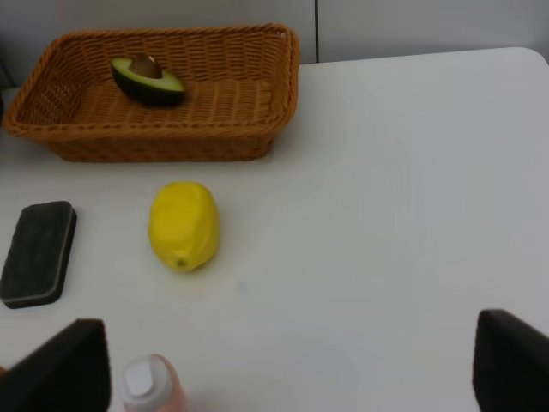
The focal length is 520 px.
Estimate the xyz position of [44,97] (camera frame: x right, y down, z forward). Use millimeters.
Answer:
(-247, -121, 565)

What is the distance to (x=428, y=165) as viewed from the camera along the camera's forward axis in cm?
51.5

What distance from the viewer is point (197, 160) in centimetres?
54.0

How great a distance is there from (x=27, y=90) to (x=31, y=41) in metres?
0.160

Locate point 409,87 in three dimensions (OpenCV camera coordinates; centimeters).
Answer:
(15.8, -14.1, 59.8)

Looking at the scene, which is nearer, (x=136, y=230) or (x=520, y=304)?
(x=520, y=304)

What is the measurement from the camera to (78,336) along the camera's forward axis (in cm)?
10.5

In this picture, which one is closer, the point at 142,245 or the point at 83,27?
the point at 142,245

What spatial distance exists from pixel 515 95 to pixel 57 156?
0.503m

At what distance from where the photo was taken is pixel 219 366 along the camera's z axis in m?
0.394

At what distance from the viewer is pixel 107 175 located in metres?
0.538

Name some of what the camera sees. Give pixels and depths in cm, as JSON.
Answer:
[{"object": "eraser", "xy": [39, 254], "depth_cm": 45.6}, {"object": "orange basket", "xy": [171, 148], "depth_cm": 51.8}, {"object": "lemon", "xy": [184, 225], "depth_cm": 42.2}]

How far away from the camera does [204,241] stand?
429 millimetres

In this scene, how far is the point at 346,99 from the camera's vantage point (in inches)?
23.31

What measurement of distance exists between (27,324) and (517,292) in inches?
15.70

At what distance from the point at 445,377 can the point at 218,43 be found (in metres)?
0.433

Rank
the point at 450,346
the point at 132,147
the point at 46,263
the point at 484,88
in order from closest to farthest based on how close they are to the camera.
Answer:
1. the point at 450,346
2. the point at 46,263
3. the point at 132,147
4. the point at 484,88

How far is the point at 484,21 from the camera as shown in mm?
633
